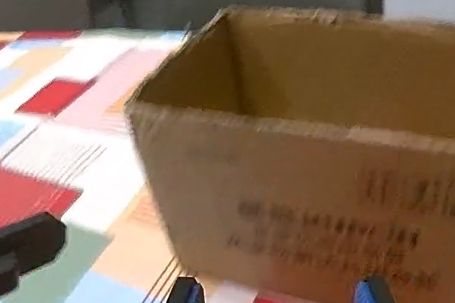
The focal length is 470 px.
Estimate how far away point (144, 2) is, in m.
1.81
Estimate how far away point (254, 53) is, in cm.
36.6
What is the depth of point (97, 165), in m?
0.47
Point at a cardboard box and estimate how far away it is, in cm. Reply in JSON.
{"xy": [311, 152], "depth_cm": 22.1}
